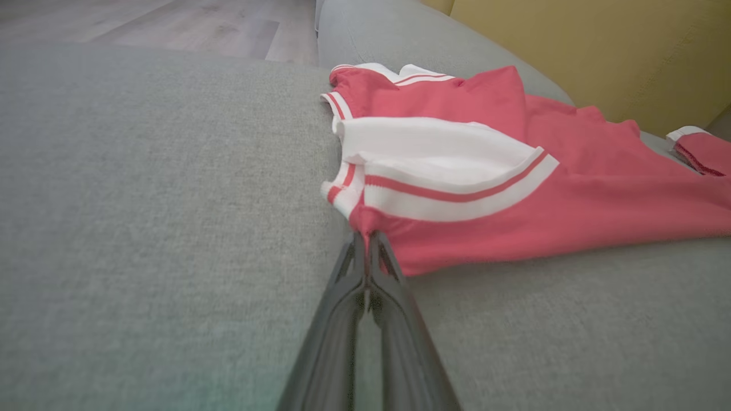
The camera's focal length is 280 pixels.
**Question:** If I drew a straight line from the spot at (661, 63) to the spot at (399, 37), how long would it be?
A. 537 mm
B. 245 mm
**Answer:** A

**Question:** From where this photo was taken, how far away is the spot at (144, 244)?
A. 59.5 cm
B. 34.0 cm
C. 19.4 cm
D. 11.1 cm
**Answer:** D

